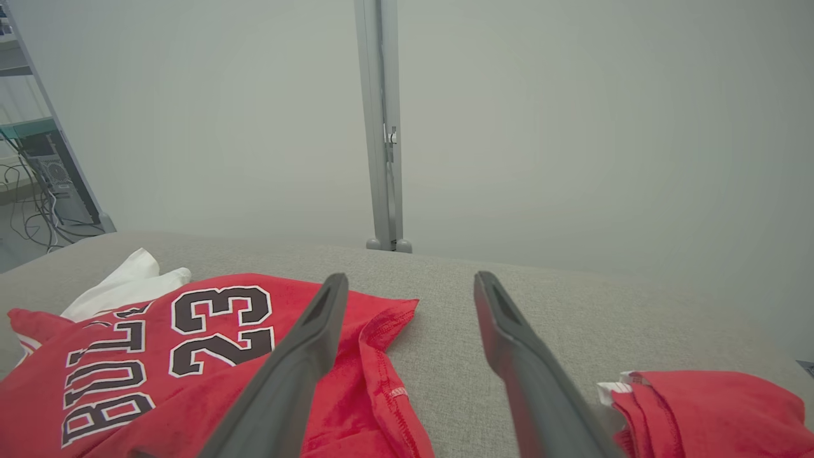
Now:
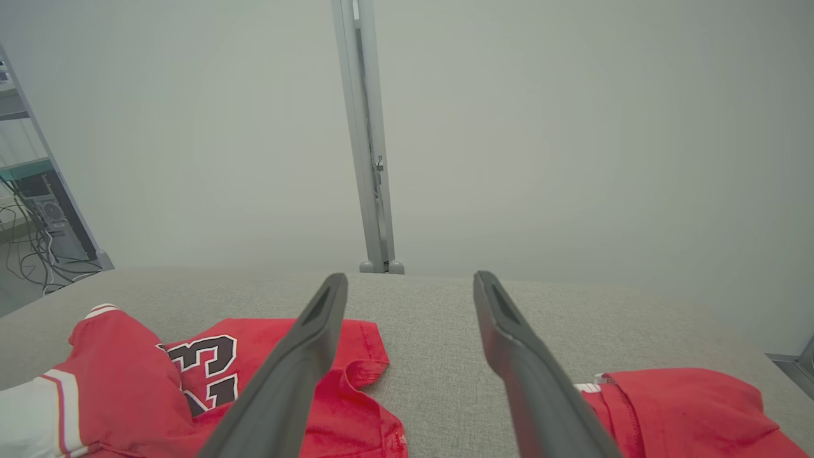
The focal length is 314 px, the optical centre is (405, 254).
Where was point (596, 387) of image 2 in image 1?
[627, 386]
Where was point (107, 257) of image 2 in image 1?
[110, 220]
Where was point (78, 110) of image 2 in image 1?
[82, 66]
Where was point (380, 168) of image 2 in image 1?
[393, 144]
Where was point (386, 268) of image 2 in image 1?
[394, 247]
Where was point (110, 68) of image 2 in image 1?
[115, 21]
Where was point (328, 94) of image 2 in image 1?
[342, 57]
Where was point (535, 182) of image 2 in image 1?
[558, 164]
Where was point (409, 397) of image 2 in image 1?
[417, 384]
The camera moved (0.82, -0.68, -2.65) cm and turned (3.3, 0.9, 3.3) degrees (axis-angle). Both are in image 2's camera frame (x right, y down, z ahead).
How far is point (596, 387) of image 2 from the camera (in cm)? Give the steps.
Same point in image 1: (627, 386)
Lens distortion: small
With the camera's turn undone = (627, 386) rotated by (-3.3, -0.9, -3.3) degrees = (633, 393)
Disparity in x = 633 − 596 = 37 px
Pixels from centre = 633 − 405 = 228 px
Depth = (focal length × move right − pixels from centre × move ahead) ÷ disparity = (314 × 0.82 − 228 × (-2.65)) ÷ 37 = (257.48 − (-604.2)) ÷ 37 = 861.68 ÷ 37 = 23.3 cm
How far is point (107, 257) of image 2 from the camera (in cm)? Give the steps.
Same point in image 1: (110, 220)
Lens distortion: too large to triangulate
Depth by eye ≈ 103.8 cm
